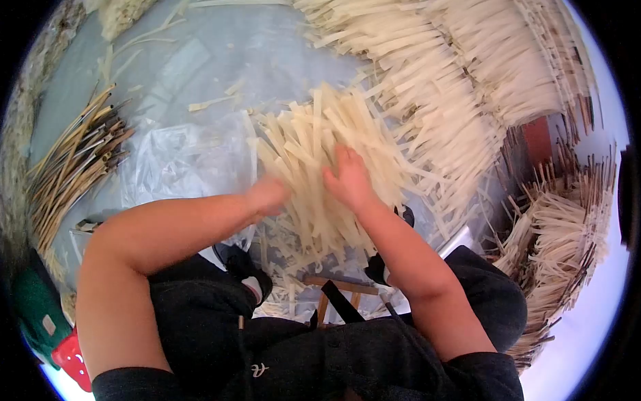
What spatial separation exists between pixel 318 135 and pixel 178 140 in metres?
0.317

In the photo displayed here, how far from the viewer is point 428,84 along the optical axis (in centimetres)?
45.1

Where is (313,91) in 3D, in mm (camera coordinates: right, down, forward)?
(-14, -243, 424)

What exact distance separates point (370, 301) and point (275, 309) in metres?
0.341

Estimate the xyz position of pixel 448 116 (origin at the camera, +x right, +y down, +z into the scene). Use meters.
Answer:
(0.369, -0.237, 0.484)

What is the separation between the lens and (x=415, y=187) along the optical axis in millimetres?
577

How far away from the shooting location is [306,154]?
0.451 meters

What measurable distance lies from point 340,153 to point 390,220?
0.585ft

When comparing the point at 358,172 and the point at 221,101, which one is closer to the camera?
the point at 358,172

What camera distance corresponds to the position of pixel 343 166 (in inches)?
15.54

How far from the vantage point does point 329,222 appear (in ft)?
1.651

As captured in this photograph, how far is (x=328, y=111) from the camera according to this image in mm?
426

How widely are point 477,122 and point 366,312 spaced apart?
777mm

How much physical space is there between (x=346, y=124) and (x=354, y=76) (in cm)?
16.6

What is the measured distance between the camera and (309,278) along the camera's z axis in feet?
1.972

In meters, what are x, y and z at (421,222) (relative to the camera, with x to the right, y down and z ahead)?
(0.332, 0.072, 0.633)

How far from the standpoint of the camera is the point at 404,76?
0.444 meters

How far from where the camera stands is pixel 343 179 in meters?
0.385

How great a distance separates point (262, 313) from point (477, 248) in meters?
0.886
